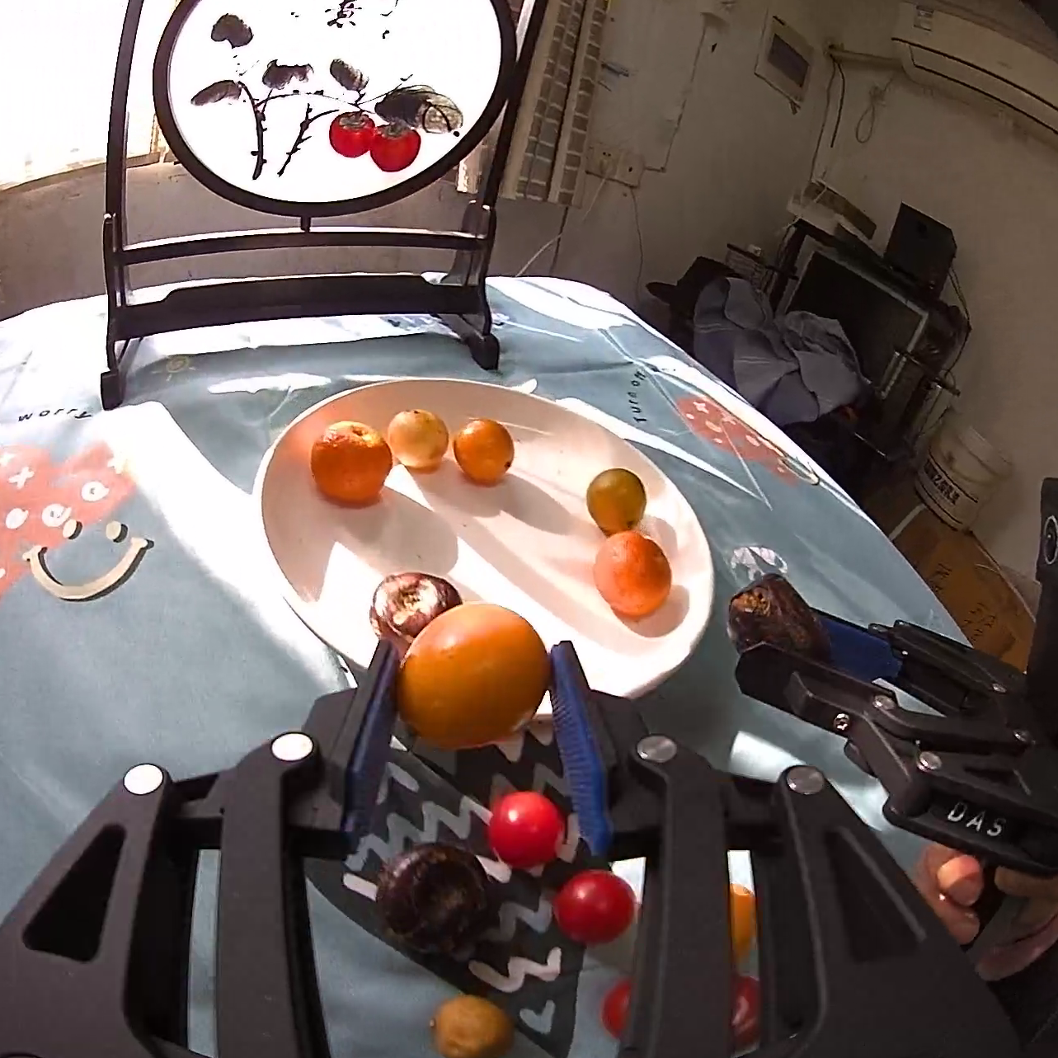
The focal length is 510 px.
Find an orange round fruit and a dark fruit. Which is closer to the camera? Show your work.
Orange round fruit: pixel (472, 673), depth ≈ 10.8 cm
Dark fruit: pixel (436, 894), depth ≈ 13.8 cm
Compare the depths: 10.8 < 13.8
Answer: orange round fruit
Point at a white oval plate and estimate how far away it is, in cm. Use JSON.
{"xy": [539, 411], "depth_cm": 36.7}
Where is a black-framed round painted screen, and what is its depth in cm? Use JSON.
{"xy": [325, 99], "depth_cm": 29.2}
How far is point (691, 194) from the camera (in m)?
1.105
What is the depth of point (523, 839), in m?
0.158
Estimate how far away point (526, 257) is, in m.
1.060
